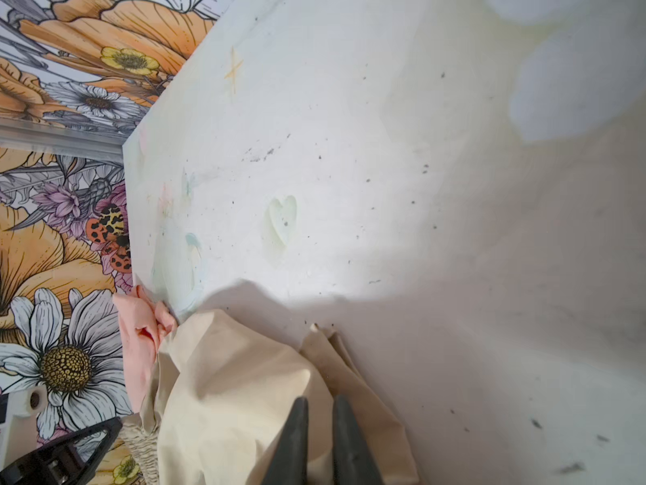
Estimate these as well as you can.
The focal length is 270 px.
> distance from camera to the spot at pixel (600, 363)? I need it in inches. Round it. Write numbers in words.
three inches
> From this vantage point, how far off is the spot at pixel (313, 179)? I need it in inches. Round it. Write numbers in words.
seven inches
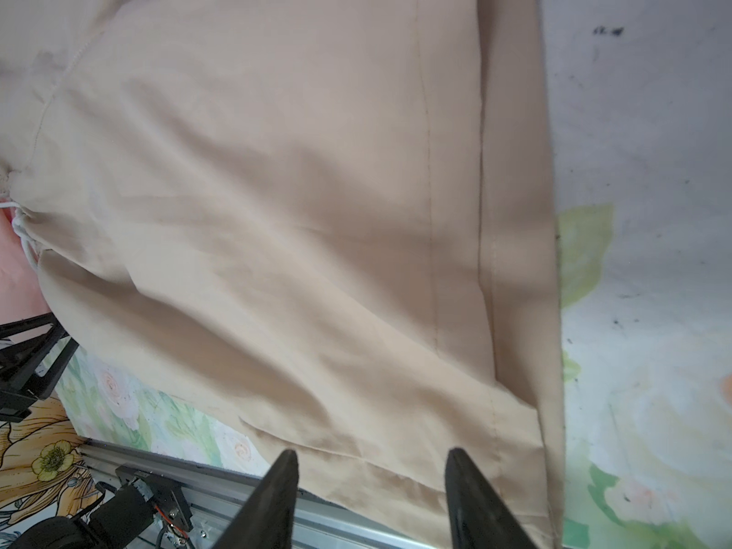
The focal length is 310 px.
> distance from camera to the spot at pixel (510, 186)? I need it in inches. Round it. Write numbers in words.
five inches
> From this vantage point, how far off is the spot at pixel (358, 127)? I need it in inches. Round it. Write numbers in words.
six inches
